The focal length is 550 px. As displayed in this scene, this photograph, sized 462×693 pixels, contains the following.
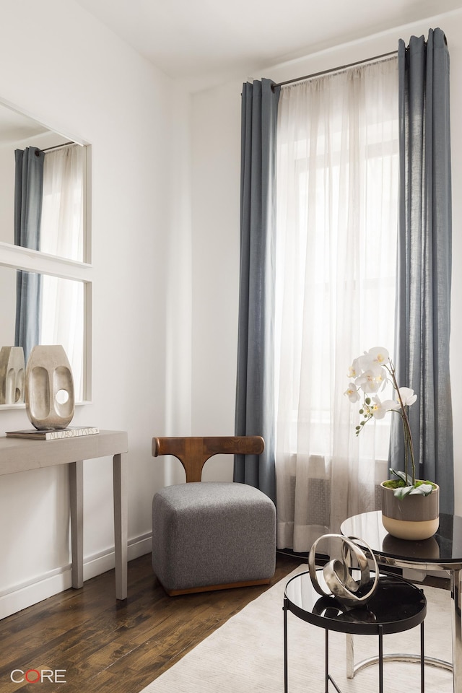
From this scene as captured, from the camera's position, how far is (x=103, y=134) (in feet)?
9.36

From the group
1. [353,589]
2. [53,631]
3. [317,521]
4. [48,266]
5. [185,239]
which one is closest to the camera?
[353,589]

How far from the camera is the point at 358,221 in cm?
290

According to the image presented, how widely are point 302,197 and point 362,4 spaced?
3.19 feet

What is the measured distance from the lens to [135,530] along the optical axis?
3043 millimetres

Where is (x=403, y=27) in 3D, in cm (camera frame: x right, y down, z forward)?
(90, -167, 288)

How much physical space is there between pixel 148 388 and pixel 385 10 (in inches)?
92.1

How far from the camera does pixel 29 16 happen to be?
2436 millimetres

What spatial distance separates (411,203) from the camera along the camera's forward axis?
2.70m

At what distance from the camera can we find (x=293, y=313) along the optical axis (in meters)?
3.08

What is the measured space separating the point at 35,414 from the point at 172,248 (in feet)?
4.97

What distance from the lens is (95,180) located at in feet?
9.14

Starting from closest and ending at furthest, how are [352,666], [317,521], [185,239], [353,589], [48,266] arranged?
1. [353,589]
2. [352,666]
3. [48,266]
4. [317,521]
5. [185,239]

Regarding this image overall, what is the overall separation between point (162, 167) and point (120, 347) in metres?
1.15

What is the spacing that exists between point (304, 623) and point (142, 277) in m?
1.93

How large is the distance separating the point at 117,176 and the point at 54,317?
2.99ft

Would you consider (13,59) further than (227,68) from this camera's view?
No

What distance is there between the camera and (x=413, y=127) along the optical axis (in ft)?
8.89

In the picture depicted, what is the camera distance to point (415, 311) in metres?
2.65

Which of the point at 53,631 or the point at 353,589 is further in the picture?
the point at 53,631

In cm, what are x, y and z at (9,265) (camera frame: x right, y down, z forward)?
(-92, -34, 228)

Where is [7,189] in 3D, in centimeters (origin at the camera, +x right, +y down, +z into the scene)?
(-92, -65, 227)

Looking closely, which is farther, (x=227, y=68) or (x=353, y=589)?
(x=227, y=68)
